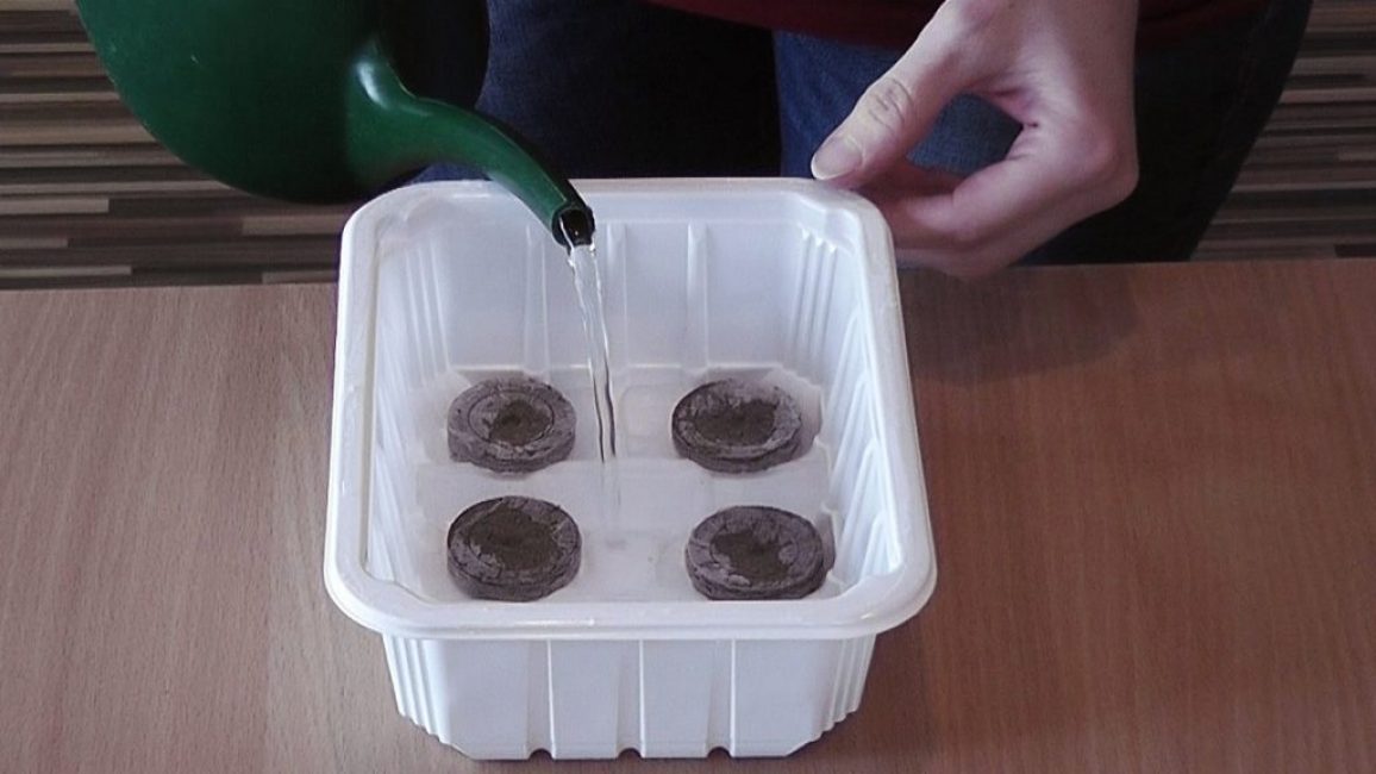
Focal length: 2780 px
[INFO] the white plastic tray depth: 798 mm
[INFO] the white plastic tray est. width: 186 mm
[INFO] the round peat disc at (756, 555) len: 39 mm
